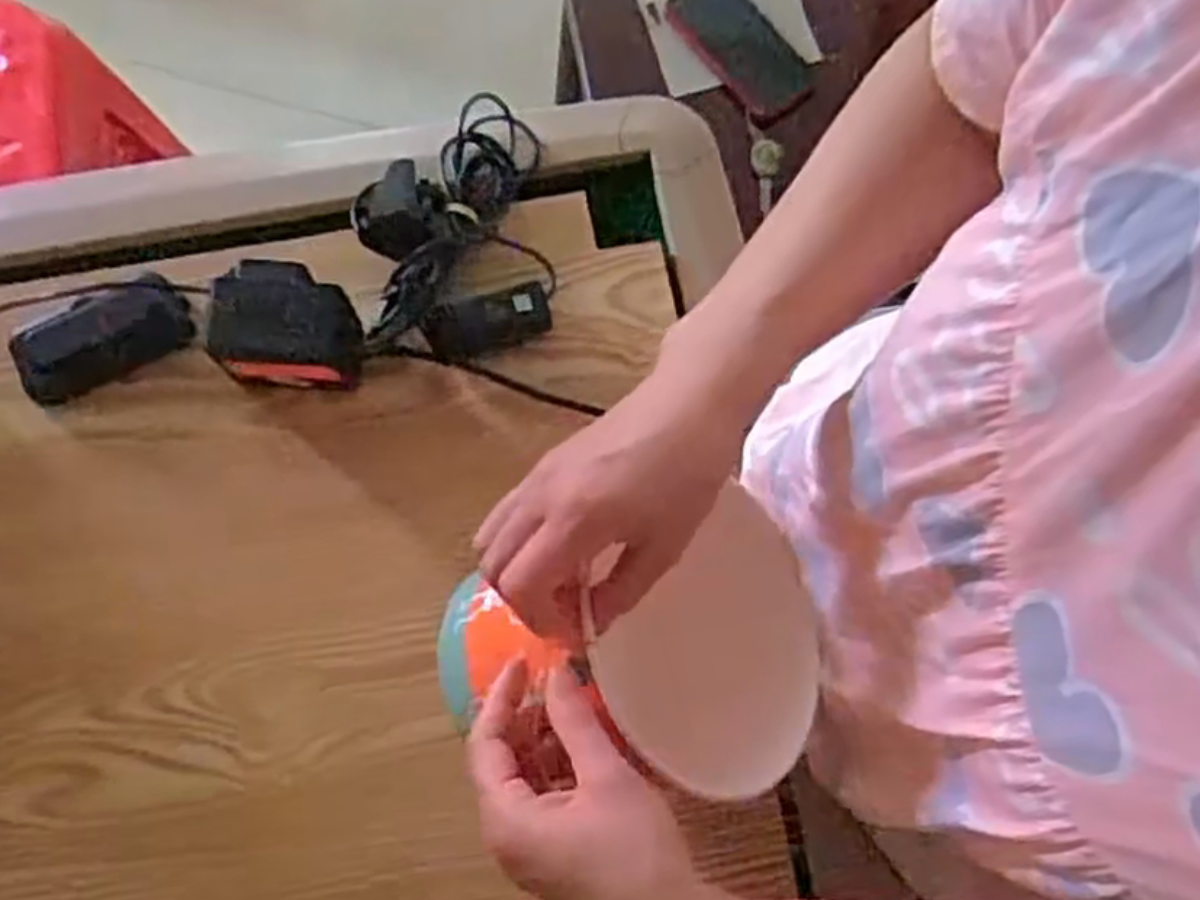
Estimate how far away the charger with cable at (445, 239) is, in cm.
65.1
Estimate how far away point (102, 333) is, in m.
0.635
